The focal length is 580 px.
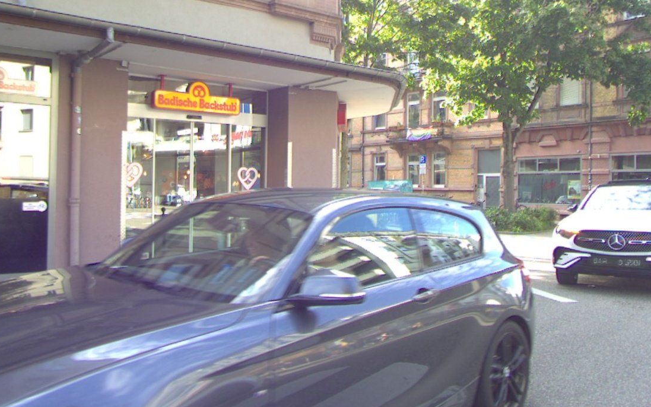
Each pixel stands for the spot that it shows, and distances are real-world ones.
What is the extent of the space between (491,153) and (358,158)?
9.69m

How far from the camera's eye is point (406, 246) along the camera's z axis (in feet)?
13.5

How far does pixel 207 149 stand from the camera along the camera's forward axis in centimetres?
1537

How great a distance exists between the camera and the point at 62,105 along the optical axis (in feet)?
23.5

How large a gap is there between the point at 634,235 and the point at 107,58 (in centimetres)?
781

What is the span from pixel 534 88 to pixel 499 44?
2590mm

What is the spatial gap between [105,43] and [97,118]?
1.11m

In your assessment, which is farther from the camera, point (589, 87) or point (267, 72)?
point (589, 87)

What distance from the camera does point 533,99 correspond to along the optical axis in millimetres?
31408

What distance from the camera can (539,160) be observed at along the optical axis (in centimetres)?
3446

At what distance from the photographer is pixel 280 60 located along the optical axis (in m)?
8.28

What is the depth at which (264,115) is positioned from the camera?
1004cm

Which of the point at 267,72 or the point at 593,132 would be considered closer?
the point at 267,72

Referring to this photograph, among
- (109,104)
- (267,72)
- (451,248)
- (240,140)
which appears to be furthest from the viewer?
(240,140)

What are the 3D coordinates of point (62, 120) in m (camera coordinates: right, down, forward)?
(-3.42, -1.03, 7.15)

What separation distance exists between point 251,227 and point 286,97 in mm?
6533

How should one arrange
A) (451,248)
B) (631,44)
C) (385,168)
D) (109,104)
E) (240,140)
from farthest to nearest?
(385,168)
(631,44)
(240,140)
(109,104)
(451,248)

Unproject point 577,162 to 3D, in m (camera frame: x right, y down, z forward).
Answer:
(11.68, -1.92, 29.78)

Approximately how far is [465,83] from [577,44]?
441cm

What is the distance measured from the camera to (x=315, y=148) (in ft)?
33.2

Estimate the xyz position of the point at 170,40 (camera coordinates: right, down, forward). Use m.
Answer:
(-1.95, -1.98, 7.06)

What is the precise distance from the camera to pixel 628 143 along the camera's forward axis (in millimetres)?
28045

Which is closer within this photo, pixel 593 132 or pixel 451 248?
pixel 451 248
